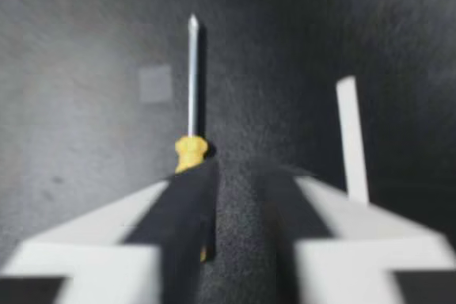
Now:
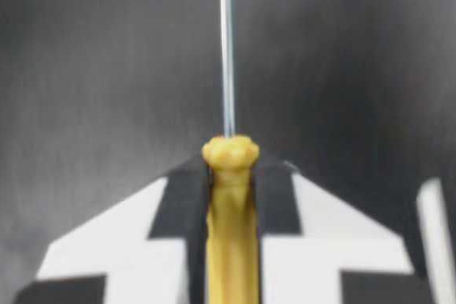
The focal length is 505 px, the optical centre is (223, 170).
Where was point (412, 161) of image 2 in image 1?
[337, 56]
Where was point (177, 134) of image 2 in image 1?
[99, 24]
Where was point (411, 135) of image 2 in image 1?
[337, 29]
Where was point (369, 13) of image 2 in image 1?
out of view
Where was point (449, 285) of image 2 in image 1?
[361, 177]
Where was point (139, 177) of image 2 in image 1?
[62, 73]
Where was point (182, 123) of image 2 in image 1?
[103, 11]
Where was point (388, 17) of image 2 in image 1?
out of view
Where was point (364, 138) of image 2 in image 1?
[291, 32]
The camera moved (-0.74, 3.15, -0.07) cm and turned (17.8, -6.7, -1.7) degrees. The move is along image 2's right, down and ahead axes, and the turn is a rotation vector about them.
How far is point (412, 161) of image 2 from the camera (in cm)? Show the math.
In image 1: (337, 56)
Lens distortion: small
Without the rotation = (337, 56) rotated by (-17.8, 6.7, 1.7) degrees = (400, 218)
Parallax in y = 218 - 161 = 57 px
Pixels from centre = 218 - 170 = 48 px
Depth = (focal length * move down - pixels from centre * move ahead) / parallax = (505 * 3.15 - 48 * (-0.07)) / 57 = (1590.75 - (-3.36)) / 57 = 1594.11 / 57 = 28.0 cm
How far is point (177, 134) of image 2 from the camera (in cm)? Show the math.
In image 1: (99, 24)
Lens distortion: small
Without the rotation = (99, 24) rotated by (-17.8, 6.7, 1.7) degrees = (166, 184)
Parallax in y = 184 - 134 = 50 px
Pixels from centre = 184 - 170 = 14 px
Depth = (focal length * move down - pixels from centre * move ahead) / parallax = (505 * 3.15 - 14 * (-0.07)) / 50 = (1590.75 - (-0.98)) / 50 = 1591.73 / 50 = 31.8 cm
